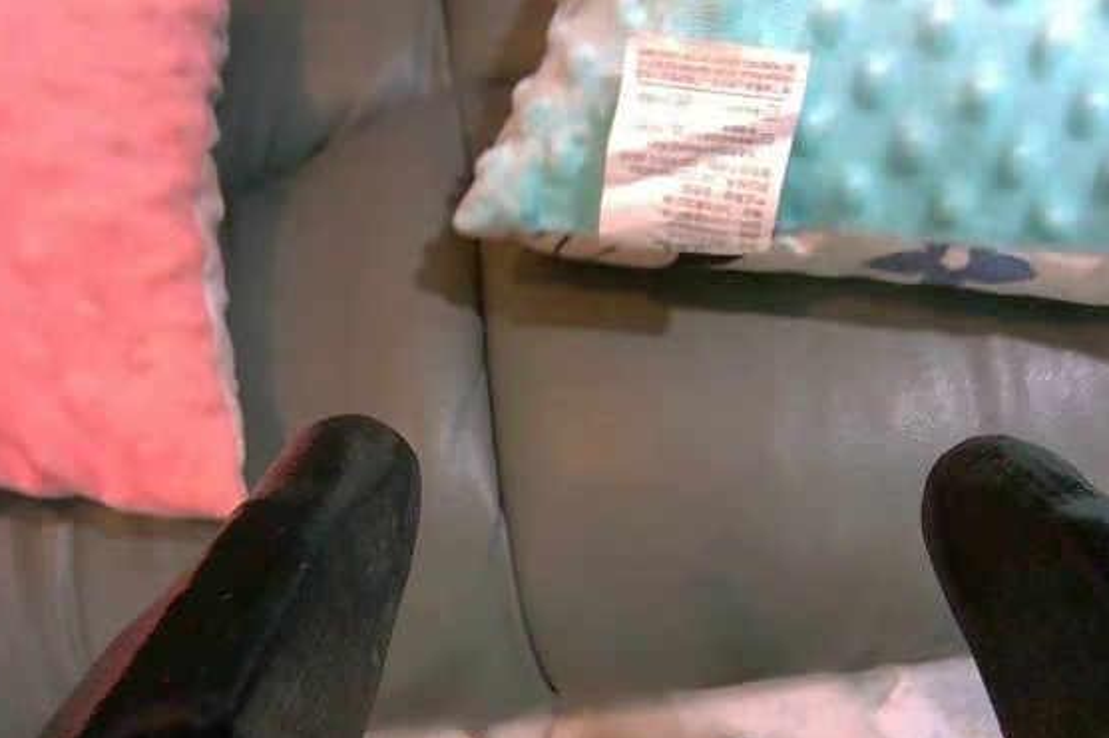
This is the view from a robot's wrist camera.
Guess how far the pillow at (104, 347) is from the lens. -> The estimated depth of the pillow at (104, 347) from the camera is 224 mm.
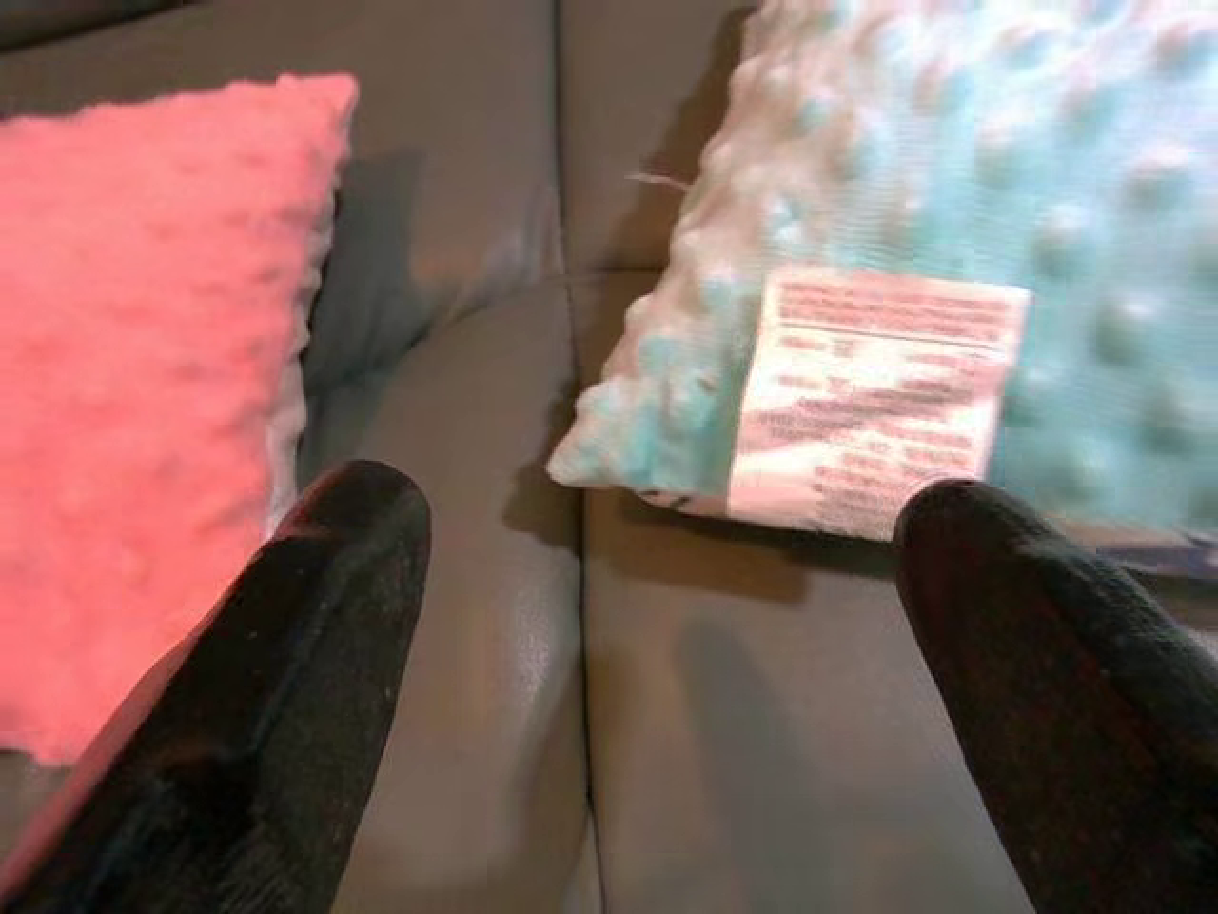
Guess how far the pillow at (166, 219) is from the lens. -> The estimated depth of the pillow at (166, 219) from the camera is 223 mm.
